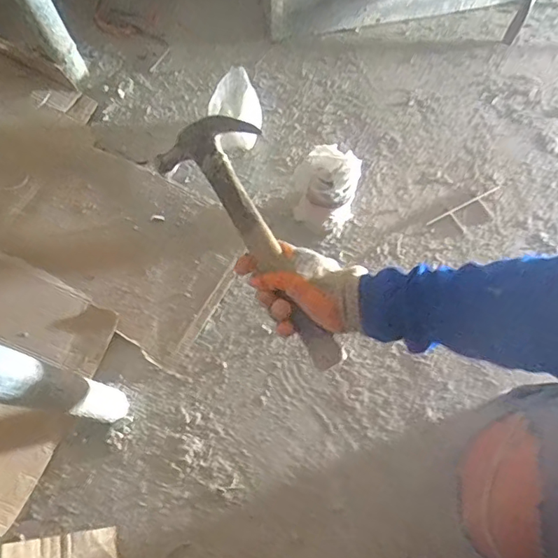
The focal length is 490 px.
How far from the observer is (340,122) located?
2.767ft

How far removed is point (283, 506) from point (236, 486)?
0.066m

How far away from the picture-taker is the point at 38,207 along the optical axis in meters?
0.768

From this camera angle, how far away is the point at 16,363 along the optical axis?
15.72 inches

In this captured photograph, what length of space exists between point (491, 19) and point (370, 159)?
1.196 feet

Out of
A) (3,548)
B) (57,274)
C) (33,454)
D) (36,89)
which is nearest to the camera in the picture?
(3,548)

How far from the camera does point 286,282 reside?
1.658ft

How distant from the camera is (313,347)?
1.705 ft

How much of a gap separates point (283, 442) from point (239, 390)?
9.3 cm

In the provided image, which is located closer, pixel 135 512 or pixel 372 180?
pixel 135 512

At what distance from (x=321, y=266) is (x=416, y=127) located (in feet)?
1.472

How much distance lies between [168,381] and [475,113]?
65.8 cm

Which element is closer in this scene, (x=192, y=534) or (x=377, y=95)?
(x=192, y=534)

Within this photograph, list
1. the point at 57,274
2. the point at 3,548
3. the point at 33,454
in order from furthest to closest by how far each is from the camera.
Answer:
1. the point at 57,274
2. the point at 33,454
3. the point at 3,548

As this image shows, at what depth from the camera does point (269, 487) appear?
63.4cm

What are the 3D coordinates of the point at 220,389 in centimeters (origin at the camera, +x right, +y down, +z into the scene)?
(-8.5, 15.8, 68.0)

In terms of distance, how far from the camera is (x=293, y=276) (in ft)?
1.644

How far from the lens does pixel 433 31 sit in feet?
2.991

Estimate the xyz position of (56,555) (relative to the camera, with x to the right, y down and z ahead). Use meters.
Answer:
(-0.277, 0.344, 0.567)

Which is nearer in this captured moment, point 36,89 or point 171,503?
point 171,503

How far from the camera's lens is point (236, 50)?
89.7 cm

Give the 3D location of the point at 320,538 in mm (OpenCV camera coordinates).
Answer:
(52, 335, 616)

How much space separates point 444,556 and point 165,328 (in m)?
0.474
